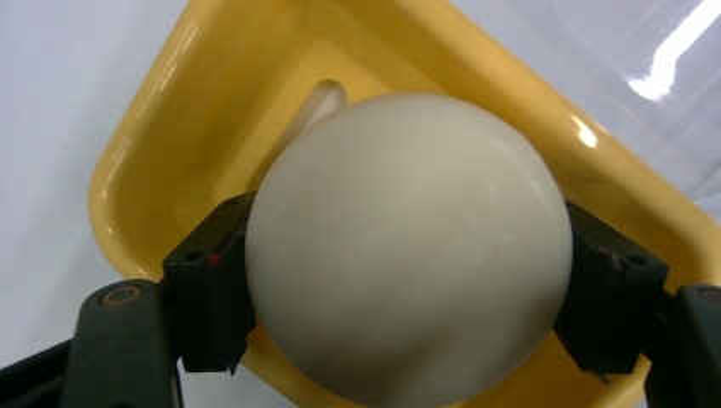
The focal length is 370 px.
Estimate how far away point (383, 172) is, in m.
0.068
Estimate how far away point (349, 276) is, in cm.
7.1
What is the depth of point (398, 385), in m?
0.075
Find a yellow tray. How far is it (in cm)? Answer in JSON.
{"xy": [250, 53], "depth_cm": 9.4}
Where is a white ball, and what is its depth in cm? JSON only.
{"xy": [408, 242], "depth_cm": 6.9}
